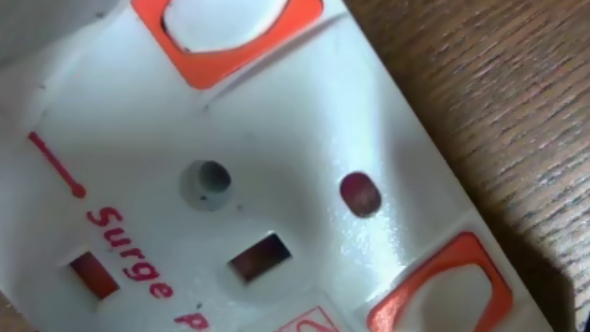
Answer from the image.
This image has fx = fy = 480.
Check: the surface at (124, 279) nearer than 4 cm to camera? No.
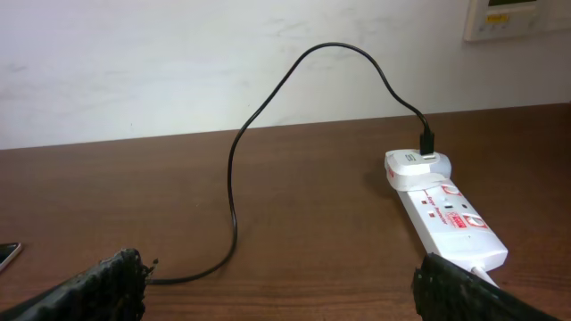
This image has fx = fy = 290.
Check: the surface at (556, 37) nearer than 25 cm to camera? No.
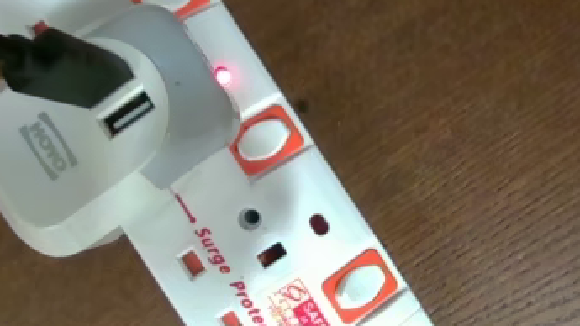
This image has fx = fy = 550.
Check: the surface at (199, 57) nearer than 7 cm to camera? No.
